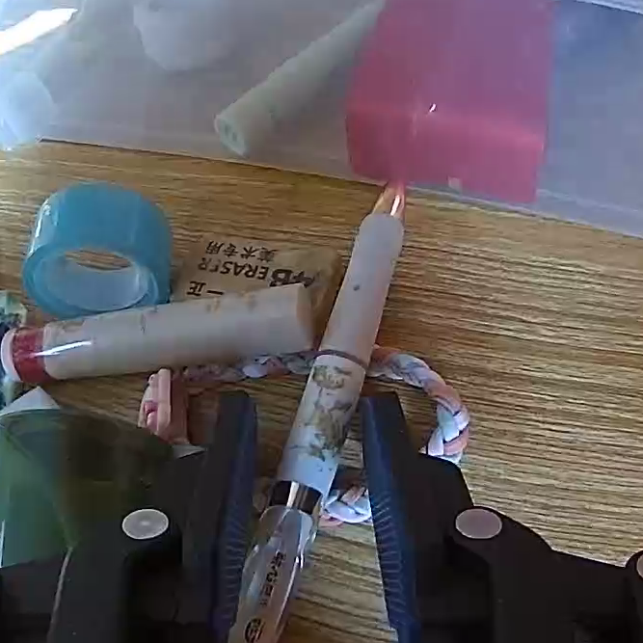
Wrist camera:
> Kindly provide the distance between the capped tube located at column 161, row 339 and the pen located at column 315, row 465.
approx. 4.7 cm
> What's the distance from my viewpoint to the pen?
approx. 11.3 cm
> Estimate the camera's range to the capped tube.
approx. 13.4 cm
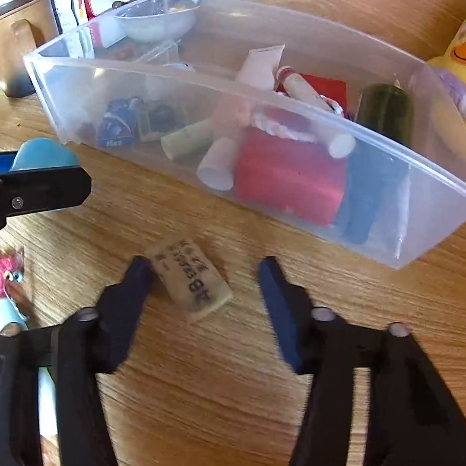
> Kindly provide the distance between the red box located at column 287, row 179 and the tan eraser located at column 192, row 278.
approx. 6.2 cm
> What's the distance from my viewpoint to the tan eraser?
approx. 11.8 cm
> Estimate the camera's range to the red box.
approx. 11.4 cm
